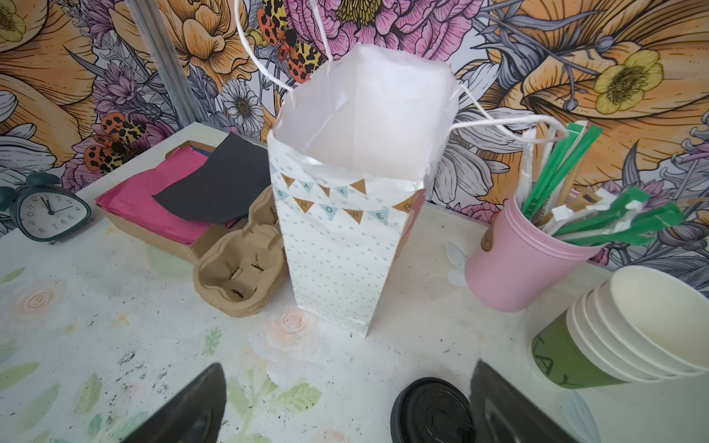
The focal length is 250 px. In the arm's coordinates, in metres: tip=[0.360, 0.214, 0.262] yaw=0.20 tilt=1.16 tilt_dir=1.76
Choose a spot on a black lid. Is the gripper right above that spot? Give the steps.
Black lid: pixel (432, 416)
Where the gripper would land: (340, 428)
Error right in the picture ≈ 0.099 m
Error up in the picture ≈ 0.006 m
Picture right, in the arm's axes = (cos(yaw), sin(yaw)) = (cos(0.20), sin(0.20)) = (0.980, 0.199)
Picture up, in the arm's axes = (-sin(yaw), cos(yaw)) = (-0.199, 0.980)
Move = error right · picture right + error up · picture up = 0.099 · (0.980, 0.199) + 0.006 · (-0.199, 0.980) = (0.096, 0.026) m
New position = tip + move = (0.360, 0.214) + (0.096, 0.026) = (0.456, 0.240) m
Distance to move = √(0.096² + 0.026²) = 0.099 m
Lined up (within 0.02 m)? 0.099 ≥ 0.02, so no
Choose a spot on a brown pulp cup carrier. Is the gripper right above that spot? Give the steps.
Brown pulp cup carrier: pixel (240, 272)
Where the gripper would land: (340, 428)
Error right in the picture ≈ -0.151 m
Error up in the picture ≈ 0.176 m
Picture right, in the arm's axes = (cos(yaw), sin(yaw)) = (cos(0.20), sin(0.20)) = (0.980, 0.199)
Picture up, in the arm's axes = (-sin(yaw), cos(yaw)) = (-0.199, 0.980)
Move = error right · picture right + error up · picture up = -0.151 · (0.980, 0.199) + 0.176 · (-0.199, 0.980) = (-0.183, 0.142) m
New position = tip + move = (0.360, 0.214) + (-0.183, 0.142) = (0.177, 0.356) m
Distance to move = √((-0.183)² + 0.142²) = 0.232 m
Lined up (within 0.02 m)? 0.232 ≥ 0.02, so no
